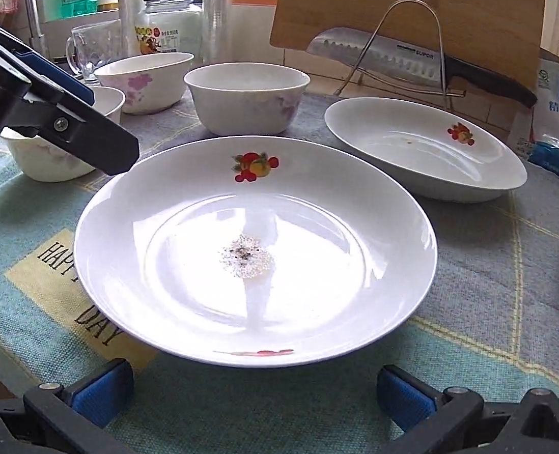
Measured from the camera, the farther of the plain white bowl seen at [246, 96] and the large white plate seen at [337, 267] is the plain white bowl.
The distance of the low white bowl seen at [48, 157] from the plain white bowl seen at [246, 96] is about 156 millimeters.
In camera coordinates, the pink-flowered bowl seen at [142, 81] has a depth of 342 millimeters.
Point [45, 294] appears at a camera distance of 172 millimeters.
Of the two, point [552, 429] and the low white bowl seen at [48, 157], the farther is the low white bowl seen at [48, 157].
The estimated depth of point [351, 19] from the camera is 435 millimeters.
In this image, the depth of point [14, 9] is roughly 546 millimeters.
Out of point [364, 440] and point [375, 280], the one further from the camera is point [375, 280].
